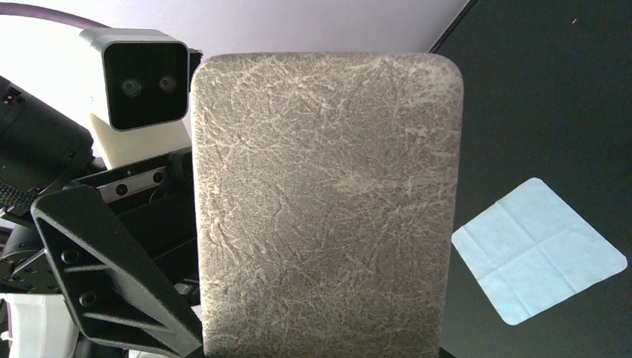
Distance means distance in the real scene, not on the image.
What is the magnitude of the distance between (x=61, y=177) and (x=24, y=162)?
0.02 m

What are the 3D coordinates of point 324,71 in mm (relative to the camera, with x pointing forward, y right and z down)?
(71, 3, -24)

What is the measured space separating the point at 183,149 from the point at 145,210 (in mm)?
48

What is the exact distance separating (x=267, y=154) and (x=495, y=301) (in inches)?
16.67

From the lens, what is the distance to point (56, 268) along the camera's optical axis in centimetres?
12.5

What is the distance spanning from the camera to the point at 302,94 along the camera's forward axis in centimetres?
7.3

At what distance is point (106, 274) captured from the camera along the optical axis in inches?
5.19

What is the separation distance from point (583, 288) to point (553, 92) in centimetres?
25.7

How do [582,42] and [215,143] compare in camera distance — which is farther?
[582,42]

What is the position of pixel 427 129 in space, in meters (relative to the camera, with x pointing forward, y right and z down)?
(0.072, 0.026, -0.011)

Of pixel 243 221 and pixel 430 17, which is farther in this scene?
pixel 430 17

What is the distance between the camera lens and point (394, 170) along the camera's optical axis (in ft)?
0.24

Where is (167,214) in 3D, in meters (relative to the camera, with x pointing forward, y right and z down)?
(0.171, -0.077, 0.018)

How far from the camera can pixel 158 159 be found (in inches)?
7.24

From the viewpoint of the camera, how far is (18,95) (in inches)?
7.13

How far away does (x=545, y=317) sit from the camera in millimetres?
353

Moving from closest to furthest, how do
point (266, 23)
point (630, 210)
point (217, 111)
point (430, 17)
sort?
point (217, 111), point (630, 210), point (266, 23), point (430, 17)

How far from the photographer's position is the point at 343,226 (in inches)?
3.06

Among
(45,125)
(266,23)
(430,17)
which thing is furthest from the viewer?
(430,17)

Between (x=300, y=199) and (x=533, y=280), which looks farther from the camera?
(x=533, y=280)

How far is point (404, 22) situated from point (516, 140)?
0.35 metres

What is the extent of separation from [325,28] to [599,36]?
40.5 centimetres

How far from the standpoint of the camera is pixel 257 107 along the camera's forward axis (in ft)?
0.24
